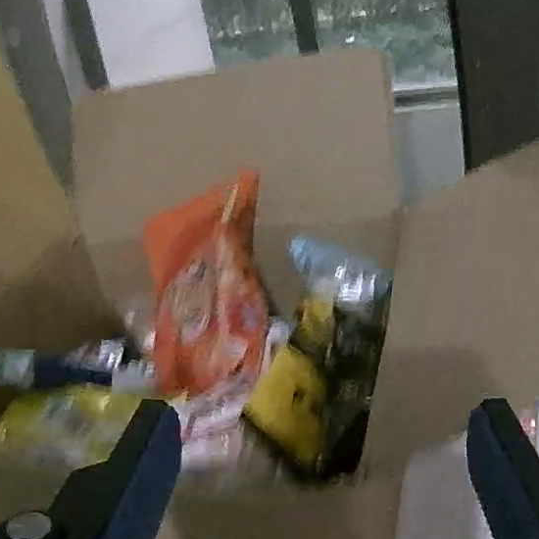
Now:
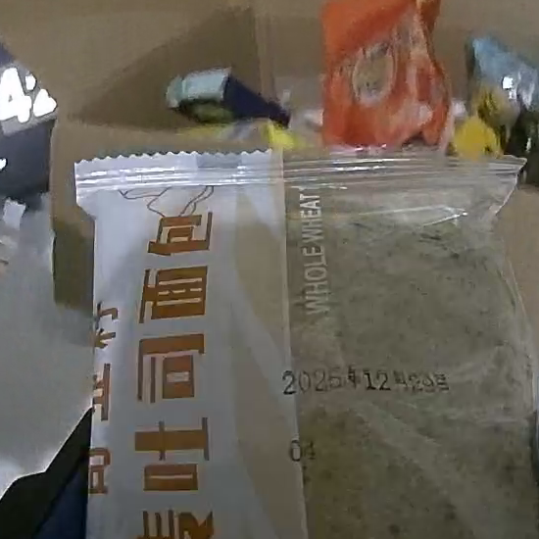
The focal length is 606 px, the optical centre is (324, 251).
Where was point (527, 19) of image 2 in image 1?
[347, 201]
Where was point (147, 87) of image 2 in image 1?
out of view
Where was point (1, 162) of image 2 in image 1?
out of view
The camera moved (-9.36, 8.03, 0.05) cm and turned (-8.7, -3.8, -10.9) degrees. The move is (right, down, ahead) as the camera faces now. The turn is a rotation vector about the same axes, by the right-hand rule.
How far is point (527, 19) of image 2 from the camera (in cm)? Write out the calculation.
In image 1: (347, 201)
Lens distortion: too large to triangulate
Estimated depth ~ 40.1 cm
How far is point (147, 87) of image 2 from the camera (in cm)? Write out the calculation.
In image 1: out of view, so can't triangulate
Estimated depth ~ 37.2 cm
